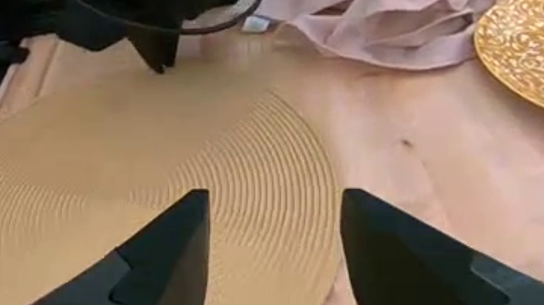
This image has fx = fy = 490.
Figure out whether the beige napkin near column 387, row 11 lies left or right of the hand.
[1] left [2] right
2
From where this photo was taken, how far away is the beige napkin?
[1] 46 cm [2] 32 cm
1
